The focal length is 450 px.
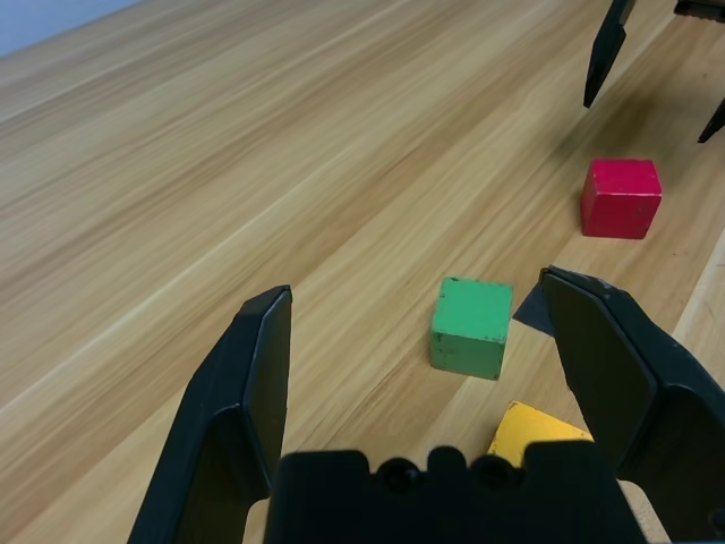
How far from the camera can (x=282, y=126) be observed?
47.3 centimetres

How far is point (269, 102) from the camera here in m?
0.509

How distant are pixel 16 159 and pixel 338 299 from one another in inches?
16.52

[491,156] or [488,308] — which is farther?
[491,156]

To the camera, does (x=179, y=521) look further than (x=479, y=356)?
No

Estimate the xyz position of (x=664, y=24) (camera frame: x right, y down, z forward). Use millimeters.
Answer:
(349, -289, 518)

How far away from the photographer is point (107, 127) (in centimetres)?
51.0

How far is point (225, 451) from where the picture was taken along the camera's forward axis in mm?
79

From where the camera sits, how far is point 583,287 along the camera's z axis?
10.3 cm

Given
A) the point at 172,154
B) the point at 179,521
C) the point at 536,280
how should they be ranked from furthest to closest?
the point at 172,154 > the point at 536,280 > the point at 179,521

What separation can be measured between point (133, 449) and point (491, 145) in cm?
36.1

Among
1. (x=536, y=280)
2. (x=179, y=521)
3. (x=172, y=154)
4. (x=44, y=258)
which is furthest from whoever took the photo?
(x=172, y=154)

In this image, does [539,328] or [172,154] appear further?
[172,154]

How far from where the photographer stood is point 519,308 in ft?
0.929

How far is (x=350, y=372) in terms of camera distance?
0.880ft

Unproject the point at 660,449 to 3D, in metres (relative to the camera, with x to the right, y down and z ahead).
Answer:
(0.053, 0.031, 0.079)

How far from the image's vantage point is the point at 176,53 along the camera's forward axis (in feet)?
2.089

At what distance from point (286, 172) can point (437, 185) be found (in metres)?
0.142

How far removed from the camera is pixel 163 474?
0.067 metres

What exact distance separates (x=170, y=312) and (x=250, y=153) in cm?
19.7

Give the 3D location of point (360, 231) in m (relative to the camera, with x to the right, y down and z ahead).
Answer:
(-0.002, -0.033, 0.352)

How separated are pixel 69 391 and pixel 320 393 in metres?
0.162

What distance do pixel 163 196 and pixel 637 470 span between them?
0.419 meters
